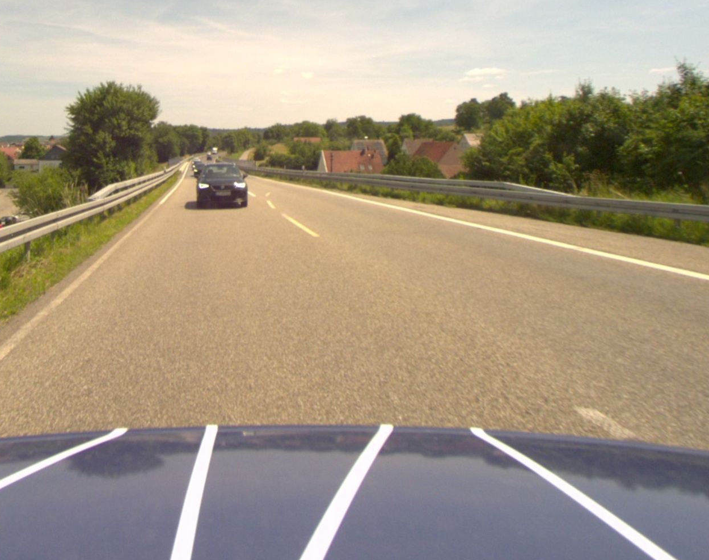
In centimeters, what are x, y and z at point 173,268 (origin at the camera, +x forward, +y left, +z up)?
(796, 290, 10)

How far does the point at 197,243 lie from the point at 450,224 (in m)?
6.78

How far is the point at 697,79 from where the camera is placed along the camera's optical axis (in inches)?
855

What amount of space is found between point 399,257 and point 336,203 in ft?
37.2

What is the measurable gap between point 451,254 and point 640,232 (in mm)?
5588

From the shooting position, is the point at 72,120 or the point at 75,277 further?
the point at 72,120

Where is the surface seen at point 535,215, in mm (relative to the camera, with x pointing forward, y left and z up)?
(16670, -4848, 1962)

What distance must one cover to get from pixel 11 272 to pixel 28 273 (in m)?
1.06

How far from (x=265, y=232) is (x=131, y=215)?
5337 mm

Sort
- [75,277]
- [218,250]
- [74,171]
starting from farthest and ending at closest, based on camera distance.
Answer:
1. [74,171]
2. [218,250]
3. [75,277]

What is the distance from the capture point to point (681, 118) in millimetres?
19523

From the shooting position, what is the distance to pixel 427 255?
9.44m

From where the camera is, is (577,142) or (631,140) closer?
(631,140)

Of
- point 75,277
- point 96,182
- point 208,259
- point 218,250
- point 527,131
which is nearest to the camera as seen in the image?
point 75,277

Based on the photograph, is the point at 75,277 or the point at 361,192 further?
the point at 361,192

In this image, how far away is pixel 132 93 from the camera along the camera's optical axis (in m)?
42.7

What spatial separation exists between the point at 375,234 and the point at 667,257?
493 cm

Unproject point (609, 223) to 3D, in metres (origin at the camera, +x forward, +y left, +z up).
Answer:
(14.19, -5.66, 1.47)

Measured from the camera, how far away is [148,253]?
898cm

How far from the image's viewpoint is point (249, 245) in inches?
401

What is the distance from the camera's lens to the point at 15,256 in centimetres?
603

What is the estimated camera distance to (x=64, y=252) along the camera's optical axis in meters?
8.37

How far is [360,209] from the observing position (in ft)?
59.2
